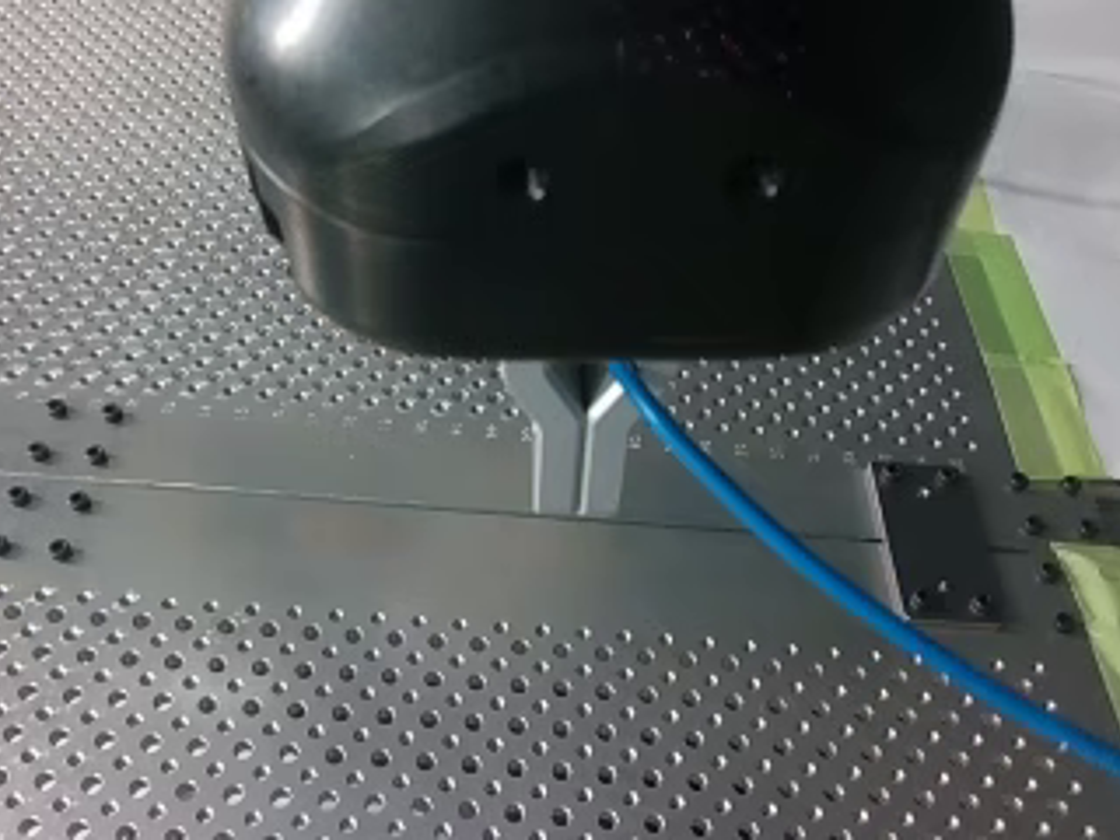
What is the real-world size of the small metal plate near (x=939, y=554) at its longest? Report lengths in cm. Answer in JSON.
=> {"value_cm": 8.4}
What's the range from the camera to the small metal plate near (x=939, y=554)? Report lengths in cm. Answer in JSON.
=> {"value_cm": 53.1}
